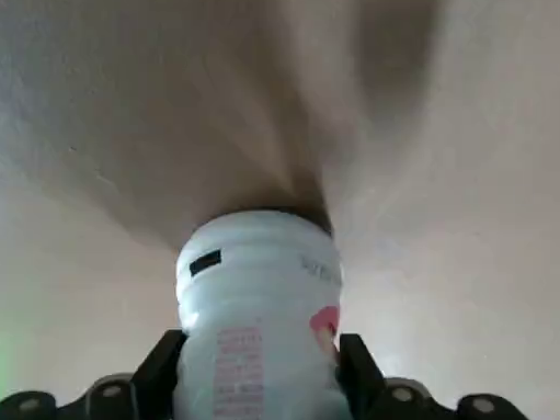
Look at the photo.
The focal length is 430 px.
What is the distance that the fingertips are from the bottle seen at [259, 400]? I need it in m. My estimate: 0.051 m.
